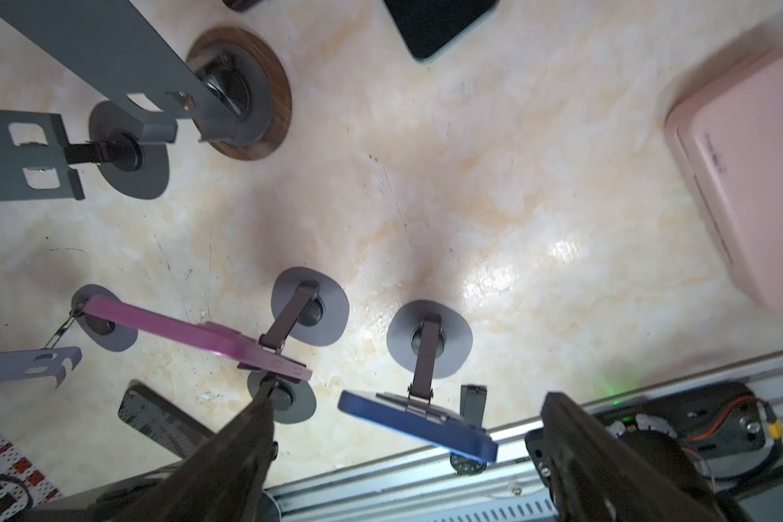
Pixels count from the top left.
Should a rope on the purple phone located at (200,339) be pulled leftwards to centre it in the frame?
no
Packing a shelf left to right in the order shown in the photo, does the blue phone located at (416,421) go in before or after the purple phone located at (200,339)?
after
